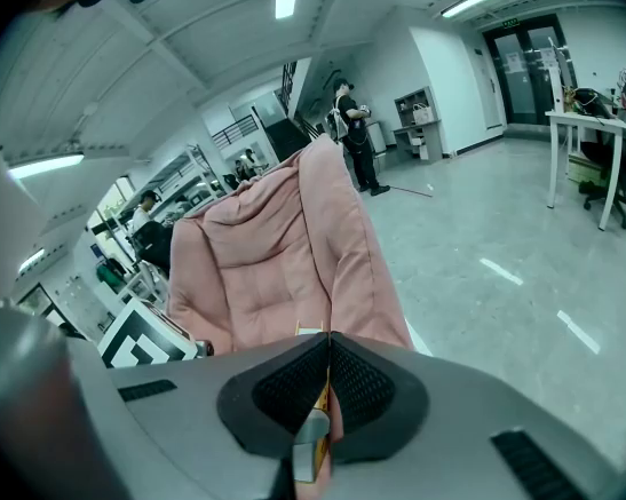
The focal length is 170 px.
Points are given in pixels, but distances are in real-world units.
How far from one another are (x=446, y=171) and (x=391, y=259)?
1956mm

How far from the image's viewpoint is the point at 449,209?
1.276 meters

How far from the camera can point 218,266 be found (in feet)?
1.772

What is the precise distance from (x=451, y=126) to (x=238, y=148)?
4787 millimetres

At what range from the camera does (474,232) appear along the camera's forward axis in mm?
946

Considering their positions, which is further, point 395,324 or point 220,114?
point 220,114

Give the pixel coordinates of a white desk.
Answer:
(589,121)

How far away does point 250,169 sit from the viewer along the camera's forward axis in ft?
12.997

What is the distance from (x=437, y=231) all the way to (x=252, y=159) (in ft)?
14.673

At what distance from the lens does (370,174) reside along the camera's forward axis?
88.76 inches

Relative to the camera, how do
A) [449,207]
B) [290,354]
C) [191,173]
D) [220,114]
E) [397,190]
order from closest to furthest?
[290,354], [449,207], [397,190], [191,173], [220,114]

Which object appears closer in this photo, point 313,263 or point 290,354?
point 290,354

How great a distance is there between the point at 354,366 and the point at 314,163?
39.0 cm

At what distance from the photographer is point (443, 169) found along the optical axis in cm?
200.3

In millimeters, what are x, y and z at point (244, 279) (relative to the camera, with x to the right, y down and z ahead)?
(-213, 92, 518)

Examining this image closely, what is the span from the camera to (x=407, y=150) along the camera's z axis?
284.4cm

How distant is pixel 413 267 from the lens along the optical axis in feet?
3.337

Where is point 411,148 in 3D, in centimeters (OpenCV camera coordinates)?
(185.2, -196.9, 269.9)
